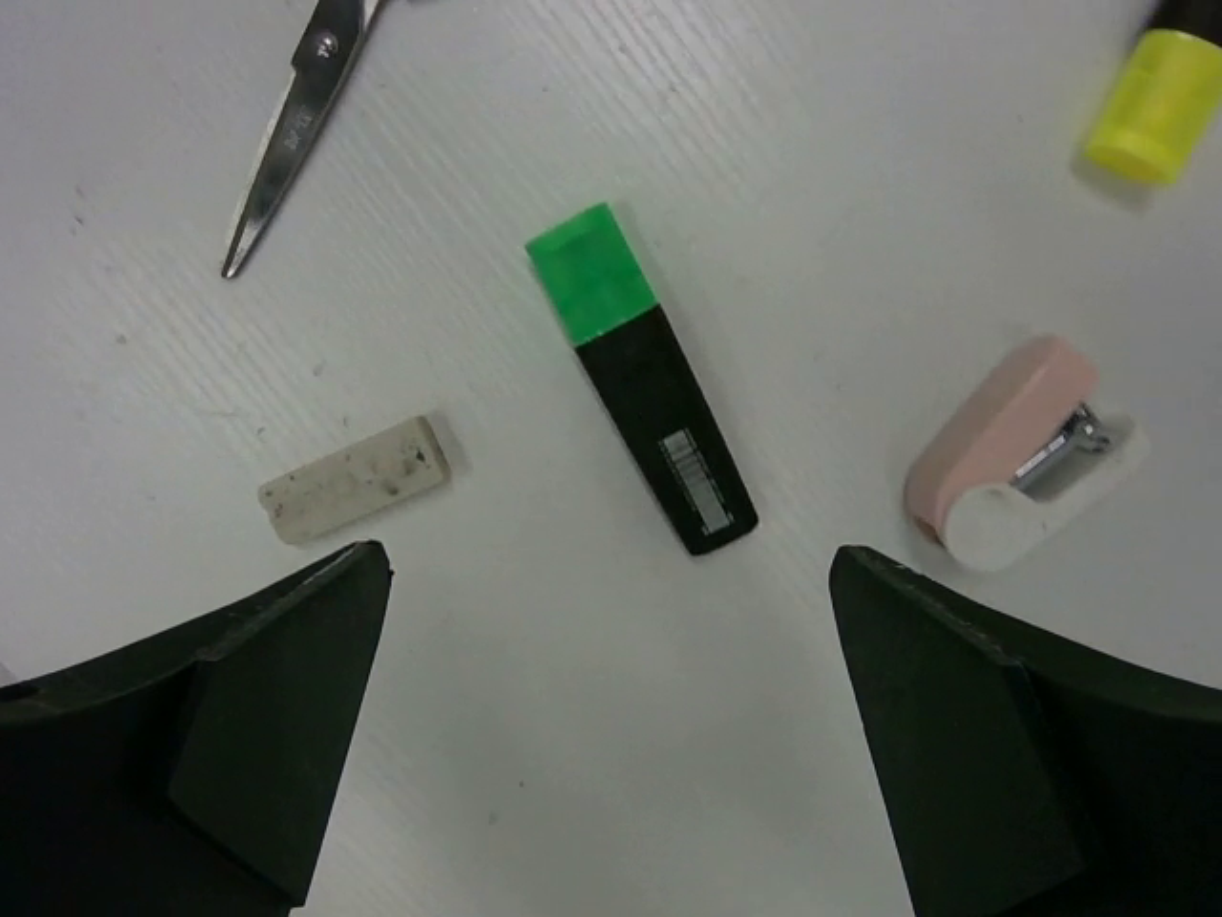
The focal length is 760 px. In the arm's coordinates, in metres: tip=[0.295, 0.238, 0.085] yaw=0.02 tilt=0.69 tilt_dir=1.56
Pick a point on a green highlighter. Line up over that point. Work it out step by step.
Green highlighter: at (617, 325)
Where the gripper would land: (603, 479)
Gap right in the picture: about 0.005 m
Gap up in the picture: about 0.047 m
Picture right, in the arm's axes = (cos(yaw), sin(yaw)) = (cos(0.02), sin(0.02)) = (1.000, 0.020)
Picture up, in the arm's axes = (-sin(yaw), cos(yaw)) = (-0.020, 1.000)
Move = gap right * picture right + gap up * picture up = 0.005 * (1.000, 0.020) + 0.047 * (-0.020, 1.000) = (0.004, 0.047) m
Target = tip + move = (0.295, 0.238) + (0.004, 0.047) = (0.299, 0.285) m
Distance to move = sqrt(0.004^2 + 0.047^2) = 0.047 m
Lined up before the move (within 0.02 m)? 0.047 >= 0.02, so no
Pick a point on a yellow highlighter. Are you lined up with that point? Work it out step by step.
Yellow highlighter: at (1165, 100)
Where the gripper would land: (603, 479)
Gap right in the picture: about 0.150 m
Gap up in the picture: about 0.104 m
Picture right, in the arm's axes = (cos(yaw), sin(yaw)) = (cos(0.02), sin(0.02)) = (1.000, 0.020)
Picture up, in the arm's axes = (-sin(yaw), cos(yaw)) = (-0.020, 1.000)
Move = gap right * picture right + gap up * picture up = 0.150 * (1.000, 0.020) + 0.104 * (-0.020, 1.000) = (0.148, 0.107) m
Target = tip + move = (0.295, 0.238) + (0.148, 0.107) = (0.443, 0.345) m
Distance to move = sqrt(0.148^2 + 0.107^2) = 0.183 m
Lined up (within 0.02 m)? 0.183 >= 0.02, so no
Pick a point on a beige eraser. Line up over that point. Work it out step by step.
Beige eraser: at (392, 467)
Where the gripper would land: (603, 479)
Gap right in the picture: about -0.061 m
Gap up in the picture: about 0.006 m
Picture right, in the arm's axes = (cos(yaw), sin(yaw)) = (cos(0.02), sin(0.02)) = (1.000, 0.020)
Picture up, in the arm's axes = (-sin(yaw), cos(yaw)) = (-0.020, 1.000)
Move = gap right * picture right + gap up * picture up = -0.061 * (1.000, 0.020) + 0.006 * (-0.020, 1.000) = (-0.061, 0.005) m
Target = tip + move = (0.295, 0.238) + (-0.061, 0.005) = (0.234, 0.243) m
Distance to move = sqrt((-0.061)^2 + 0.005^2) = 0.061 m
Lined up before the move (within 0.02 m)? 0.061 >= 0.02, so no
